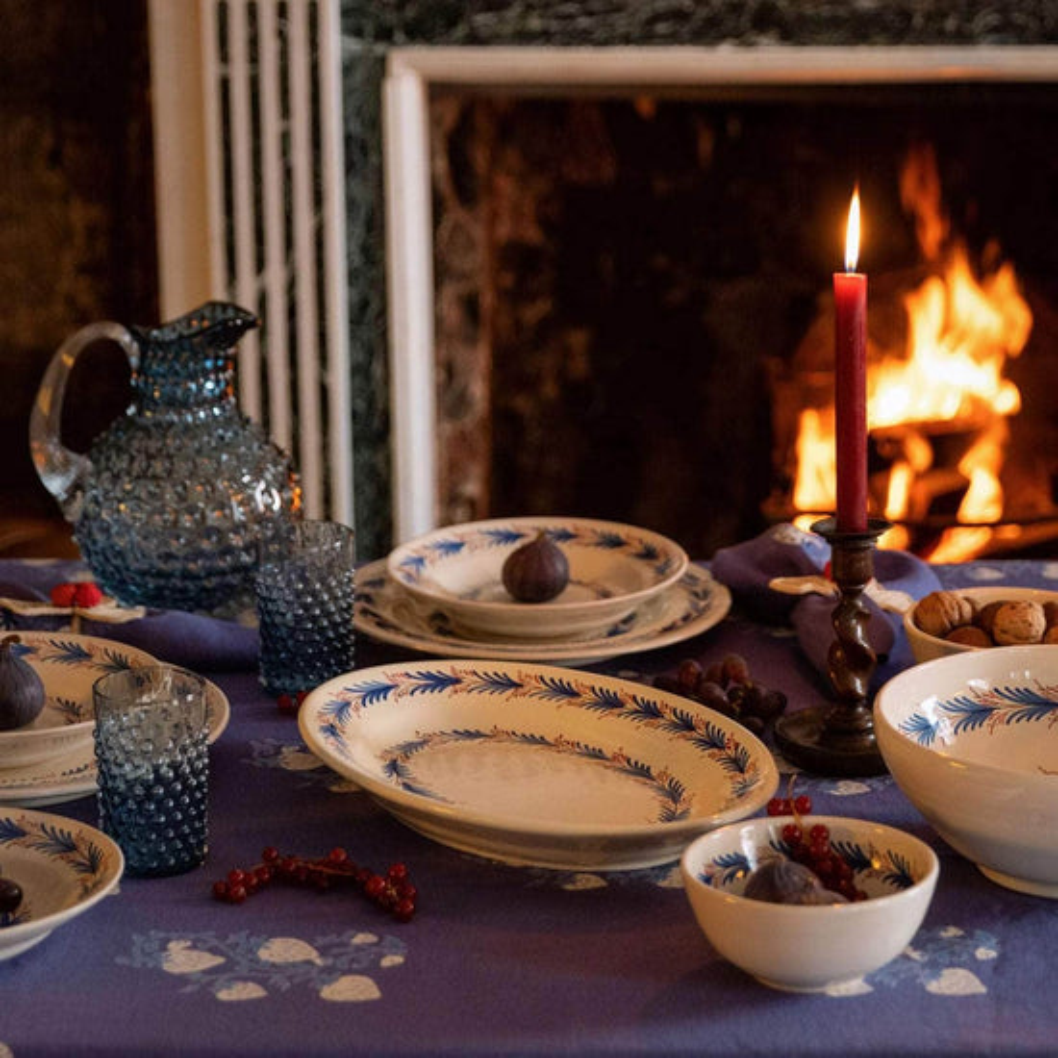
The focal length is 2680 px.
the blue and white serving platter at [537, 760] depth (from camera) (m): 1.81
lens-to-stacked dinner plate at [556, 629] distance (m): 2.05
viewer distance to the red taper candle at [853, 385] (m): 1.76
